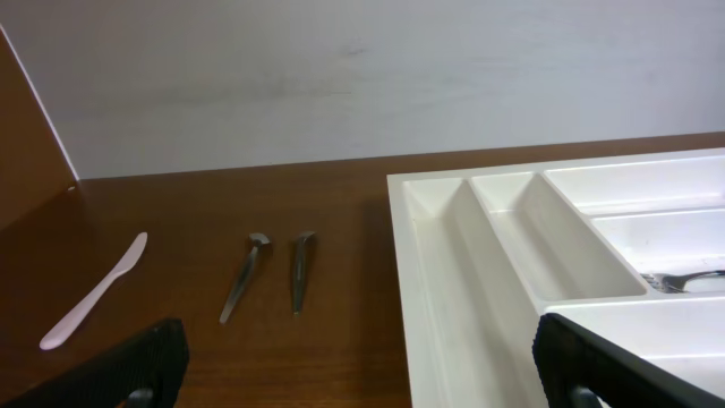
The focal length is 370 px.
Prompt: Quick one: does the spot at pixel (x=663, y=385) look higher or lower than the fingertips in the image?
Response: Lower.

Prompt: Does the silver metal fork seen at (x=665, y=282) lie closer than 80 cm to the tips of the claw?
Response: Yep.

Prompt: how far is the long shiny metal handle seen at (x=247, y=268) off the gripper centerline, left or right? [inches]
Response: Left by 4.9 in.

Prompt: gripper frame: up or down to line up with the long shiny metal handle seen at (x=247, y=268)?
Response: Down.

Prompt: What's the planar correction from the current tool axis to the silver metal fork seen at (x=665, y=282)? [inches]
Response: Right by 10.6 in and down by 5.2 in.

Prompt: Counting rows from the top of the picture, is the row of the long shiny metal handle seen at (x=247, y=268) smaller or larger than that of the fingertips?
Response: Smaller.

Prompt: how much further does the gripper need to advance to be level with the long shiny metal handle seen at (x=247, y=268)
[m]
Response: 0.252 m.

